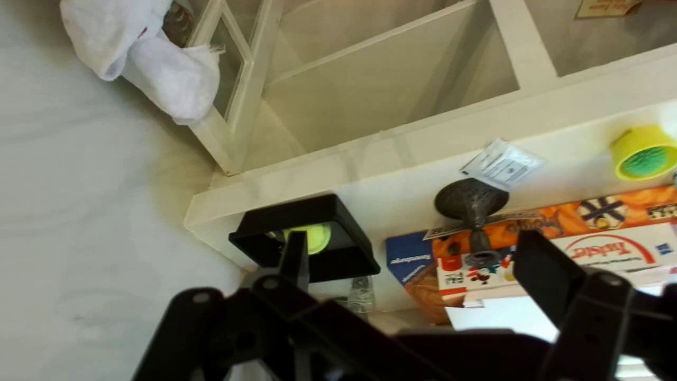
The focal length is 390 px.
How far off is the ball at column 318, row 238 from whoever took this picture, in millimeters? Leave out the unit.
509
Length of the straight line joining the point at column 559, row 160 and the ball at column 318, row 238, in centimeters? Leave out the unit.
29.7
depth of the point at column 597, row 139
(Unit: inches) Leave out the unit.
15.5
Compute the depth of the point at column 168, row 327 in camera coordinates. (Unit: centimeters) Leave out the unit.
9.5
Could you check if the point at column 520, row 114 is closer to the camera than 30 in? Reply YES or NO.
YES
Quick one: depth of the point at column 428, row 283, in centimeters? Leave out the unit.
60.5
